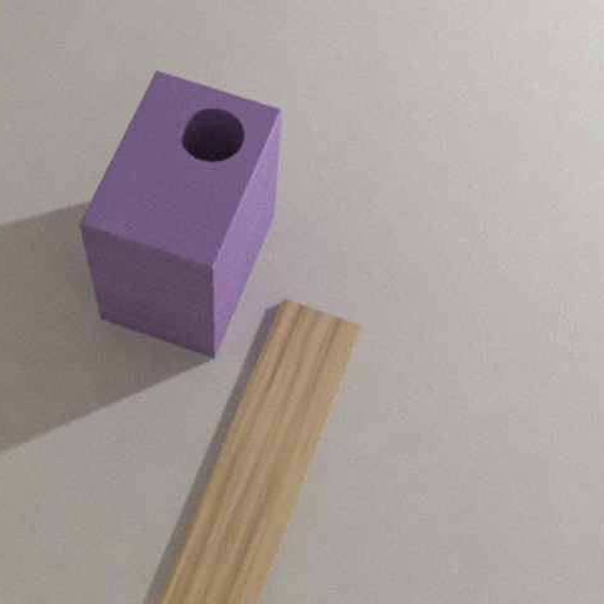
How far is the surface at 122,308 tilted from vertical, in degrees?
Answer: 0
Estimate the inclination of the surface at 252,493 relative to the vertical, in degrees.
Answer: 90
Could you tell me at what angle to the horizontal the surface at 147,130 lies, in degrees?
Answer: 0
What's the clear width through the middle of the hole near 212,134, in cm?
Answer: 2.0
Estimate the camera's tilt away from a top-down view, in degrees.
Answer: 26
